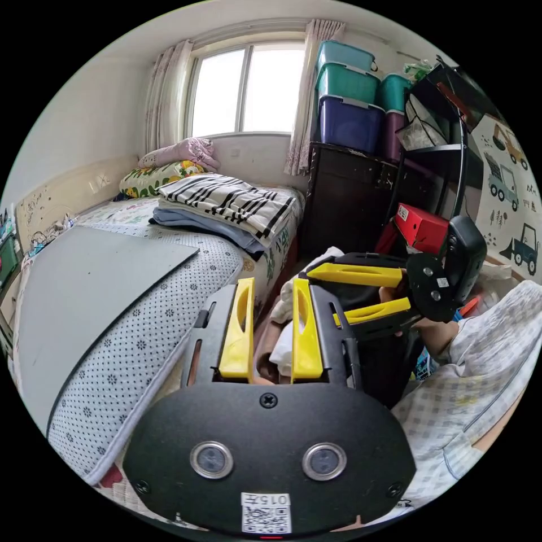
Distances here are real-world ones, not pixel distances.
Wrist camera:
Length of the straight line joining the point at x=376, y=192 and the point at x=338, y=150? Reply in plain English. A straight line from the point at x=376, y=192 to the point at x=338, y=150 would be 495 mm long.
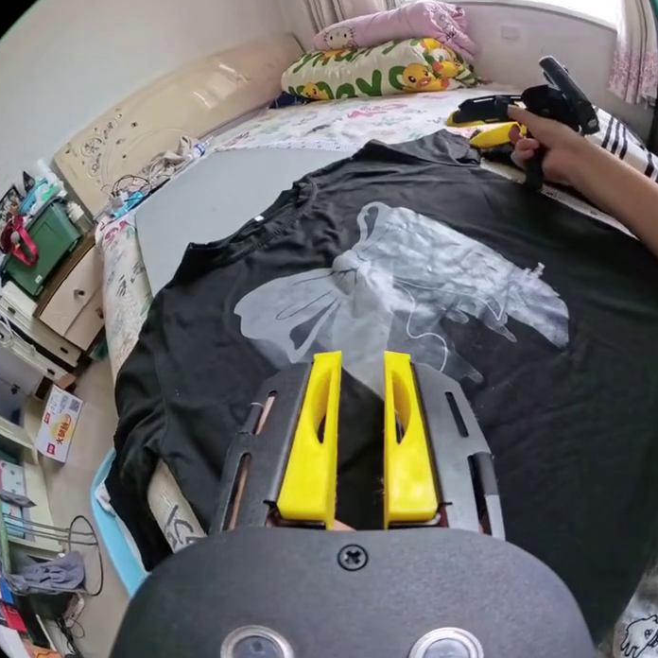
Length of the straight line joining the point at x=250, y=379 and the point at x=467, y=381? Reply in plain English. A straight line from the point at x=250, y=379 to the point at x=467, y=381 would be 291 mm long.
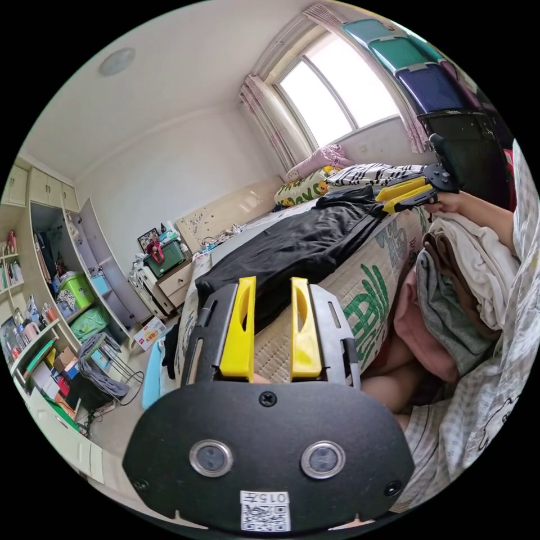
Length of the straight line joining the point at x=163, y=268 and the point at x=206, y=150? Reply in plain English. A straight line from the point at x=163, y=268 to the point at x=206, y=150 would be 3029 mm long.
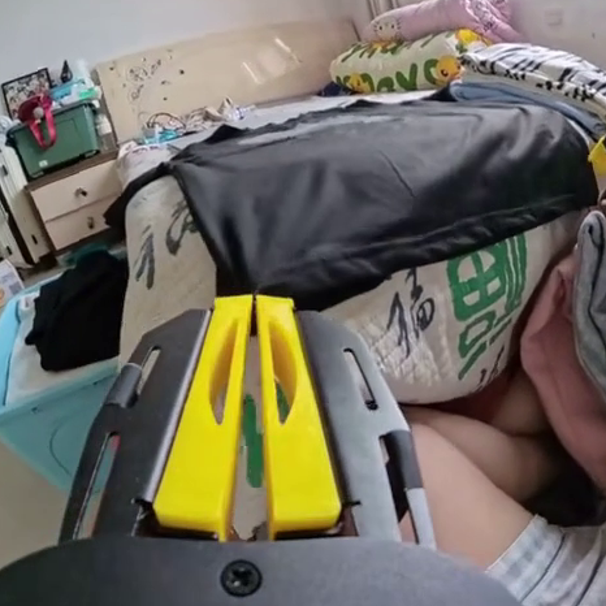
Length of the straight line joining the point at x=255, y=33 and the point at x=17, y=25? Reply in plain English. A straight line from the point at x=255, y=33 to the point at x=17, y=25 would be 2514 mm long.
